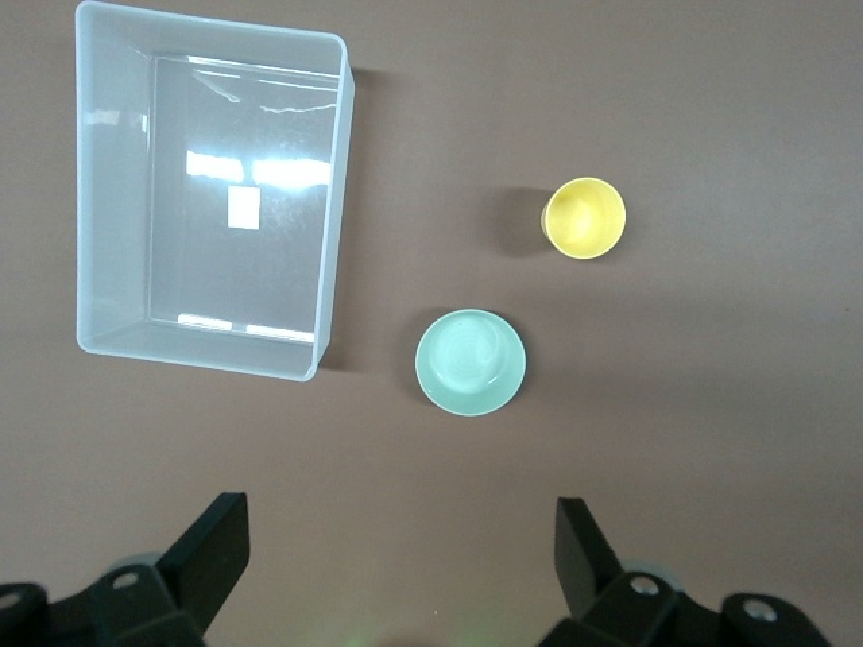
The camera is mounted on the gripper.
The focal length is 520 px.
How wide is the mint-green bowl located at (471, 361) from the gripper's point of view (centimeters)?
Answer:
12.6cm
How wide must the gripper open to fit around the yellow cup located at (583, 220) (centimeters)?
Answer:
8.5cm
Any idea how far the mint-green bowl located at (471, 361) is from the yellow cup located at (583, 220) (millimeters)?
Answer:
201mm
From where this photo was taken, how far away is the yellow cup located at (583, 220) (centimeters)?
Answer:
56.6cm
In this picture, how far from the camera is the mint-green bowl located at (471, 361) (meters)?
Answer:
0.610m
